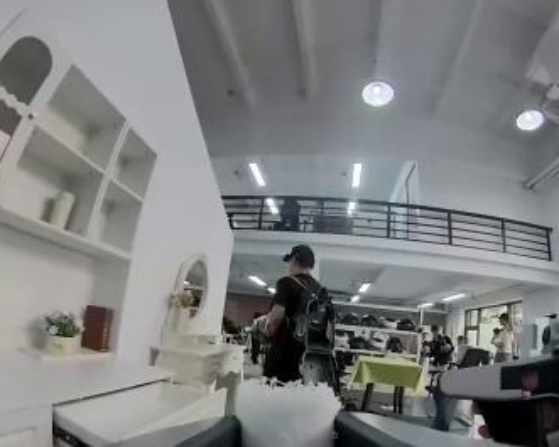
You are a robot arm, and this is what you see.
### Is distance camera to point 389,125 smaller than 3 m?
no

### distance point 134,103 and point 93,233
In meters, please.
0.84

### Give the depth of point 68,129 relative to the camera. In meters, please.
1.07

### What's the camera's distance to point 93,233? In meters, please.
1.23

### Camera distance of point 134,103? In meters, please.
1.48

